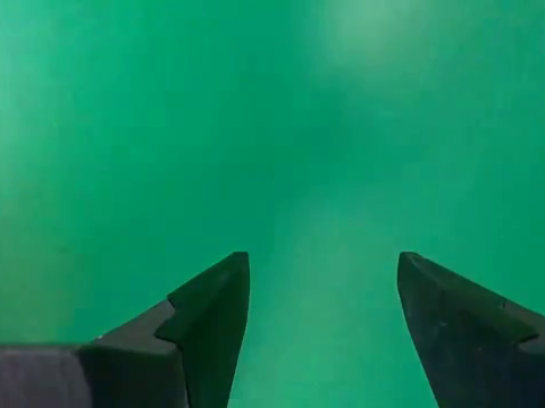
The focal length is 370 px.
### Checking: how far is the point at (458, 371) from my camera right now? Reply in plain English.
Roughly 73 millimeters from the viewpoint.

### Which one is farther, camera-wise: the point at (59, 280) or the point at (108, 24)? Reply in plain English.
The point at (59, 280), by depth.

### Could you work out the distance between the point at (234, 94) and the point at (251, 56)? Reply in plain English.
It comes to 19 millimeters.

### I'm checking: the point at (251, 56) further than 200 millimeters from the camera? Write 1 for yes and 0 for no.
0

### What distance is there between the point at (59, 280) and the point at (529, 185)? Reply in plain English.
Roughly 256 millimeters in a straight line.

